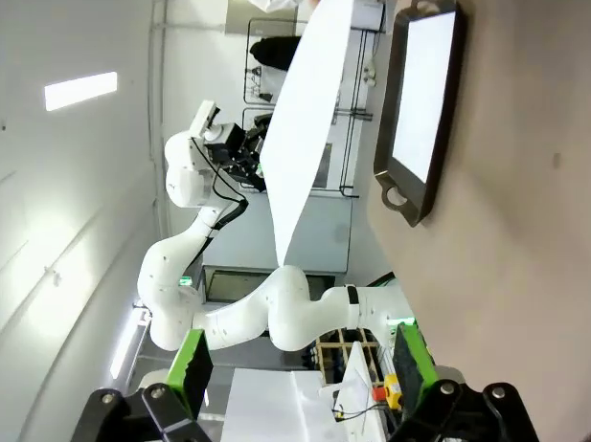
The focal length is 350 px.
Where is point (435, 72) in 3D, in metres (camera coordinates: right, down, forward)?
(0.235, -0.253, 0.514)

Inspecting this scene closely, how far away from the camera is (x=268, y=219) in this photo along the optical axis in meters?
5.400

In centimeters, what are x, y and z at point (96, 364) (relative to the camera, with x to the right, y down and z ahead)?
(-189.1, 135.0, 269.0)

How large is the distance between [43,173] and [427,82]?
2.467 meters

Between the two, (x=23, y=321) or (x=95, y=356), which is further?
(x=95, y=356)

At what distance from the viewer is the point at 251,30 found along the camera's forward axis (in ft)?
13.047

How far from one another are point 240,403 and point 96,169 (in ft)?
8.659

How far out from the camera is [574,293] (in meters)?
0.226

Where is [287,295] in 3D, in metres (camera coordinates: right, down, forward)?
(-0.019, 0.186, 0.853)

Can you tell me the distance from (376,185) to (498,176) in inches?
20.13

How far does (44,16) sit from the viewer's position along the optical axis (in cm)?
158.0

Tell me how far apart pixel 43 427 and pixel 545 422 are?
9.159 ft

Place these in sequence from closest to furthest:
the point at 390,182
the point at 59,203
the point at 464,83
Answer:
the point at 464,83
the point at 390,182
the point at 59,203

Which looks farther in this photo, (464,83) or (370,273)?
(370,273)

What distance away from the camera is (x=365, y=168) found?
15.223 feet

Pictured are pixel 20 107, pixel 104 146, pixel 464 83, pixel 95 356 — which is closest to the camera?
pixel 464 83

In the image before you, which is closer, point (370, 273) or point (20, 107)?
point (20, 107)

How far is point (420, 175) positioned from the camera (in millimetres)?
591

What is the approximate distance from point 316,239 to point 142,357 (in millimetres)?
3146

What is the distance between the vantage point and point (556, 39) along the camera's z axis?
0.235 m

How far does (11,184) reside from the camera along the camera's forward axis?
1603 mm

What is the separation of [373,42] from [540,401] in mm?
4909

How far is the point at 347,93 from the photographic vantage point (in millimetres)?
4657
